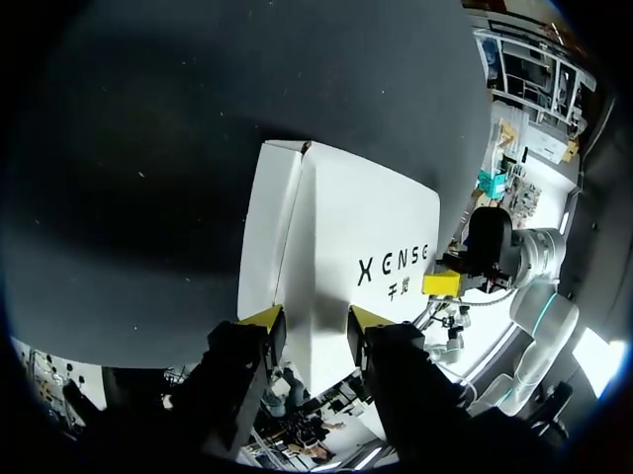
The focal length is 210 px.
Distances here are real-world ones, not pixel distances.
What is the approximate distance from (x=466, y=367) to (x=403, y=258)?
5.344 m

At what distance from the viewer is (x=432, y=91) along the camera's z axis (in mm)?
183

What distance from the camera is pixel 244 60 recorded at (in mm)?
78

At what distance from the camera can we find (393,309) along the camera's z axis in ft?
0.509

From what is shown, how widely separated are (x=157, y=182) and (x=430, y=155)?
29.6cm

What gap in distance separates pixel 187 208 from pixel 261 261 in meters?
0.053

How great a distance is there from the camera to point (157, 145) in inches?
2.93

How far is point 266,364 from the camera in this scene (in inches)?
2.81

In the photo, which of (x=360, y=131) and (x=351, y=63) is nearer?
(x=351, y=63)

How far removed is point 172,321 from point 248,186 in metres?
0.120

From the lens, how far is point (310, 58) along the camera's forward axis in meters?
0.096

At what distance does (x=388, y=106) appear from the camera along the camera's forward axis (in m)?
0.154

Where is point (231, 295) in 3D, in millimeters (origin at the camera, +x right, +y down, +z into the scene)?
(-68, 50, 149)

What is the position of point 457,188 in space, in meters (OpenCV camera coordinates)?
(0.316, -0.101, 0.391)

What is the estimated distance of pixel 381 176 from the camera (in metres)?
0.124

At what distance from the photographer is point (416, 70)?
5.97 inches

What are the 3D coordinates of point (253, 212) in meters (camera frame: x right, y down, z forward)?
(-0.038, -0.011, 0.118)

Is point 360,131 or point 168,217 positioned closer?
point 168,217

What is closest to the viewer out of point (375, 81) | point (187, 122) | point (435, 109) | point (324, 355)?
point (187, 122)

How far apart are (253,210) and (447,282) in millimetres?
193

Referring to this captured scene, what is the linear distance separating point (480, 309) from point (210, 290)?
16.895 ft

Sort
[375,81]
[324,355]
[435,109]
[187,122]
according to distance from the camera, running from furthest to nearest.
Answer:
1. [435,109]
2. [375,81]
3. [324,355]
4. [187,122]
